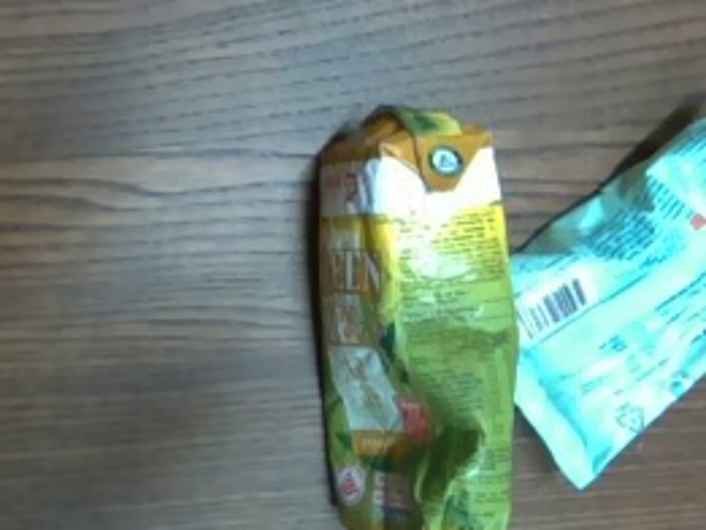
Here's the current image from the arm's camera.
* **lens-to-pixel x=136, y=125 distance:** 28.9 centimeters
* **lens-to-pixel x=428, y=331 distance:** 26.3 centimeters
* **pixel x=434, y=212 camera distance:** 26.1 centimeters
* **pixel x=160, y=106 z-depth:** 29.0 centimeters
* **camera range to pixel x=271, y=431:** 30.5 centimeters
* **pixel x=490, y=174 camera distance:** 26.7 centimeters
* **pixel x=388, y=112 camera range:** 29.6 centimeters
